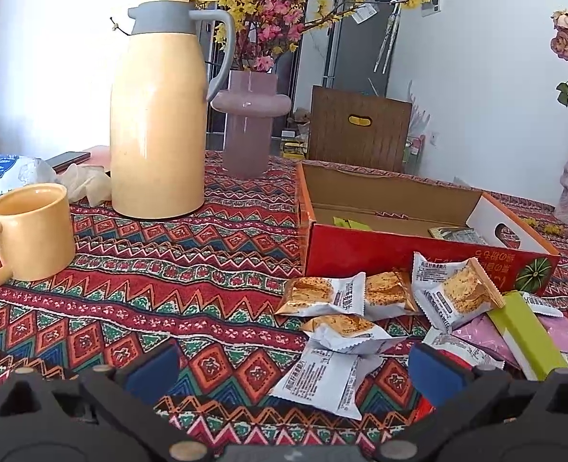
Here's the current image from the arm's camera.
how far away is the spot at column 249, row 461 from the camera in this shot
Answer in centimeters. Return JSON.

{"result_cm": 5.3}

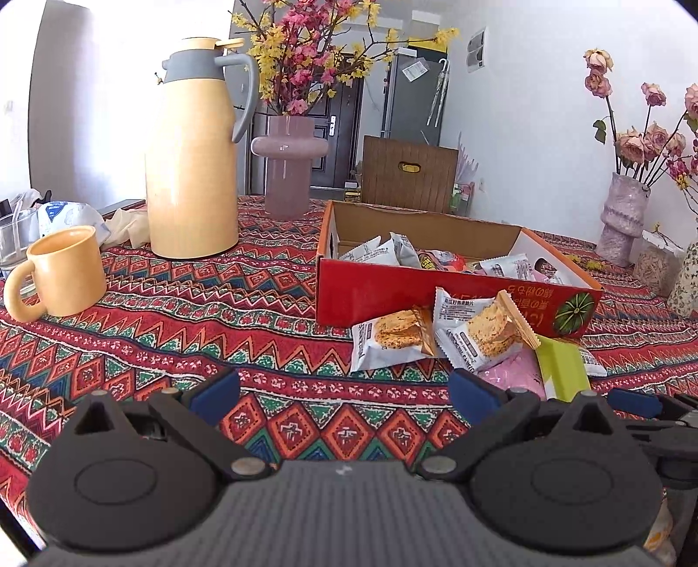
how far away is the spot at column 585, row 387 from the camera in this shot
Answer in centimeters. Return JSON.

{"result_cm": 19.3}

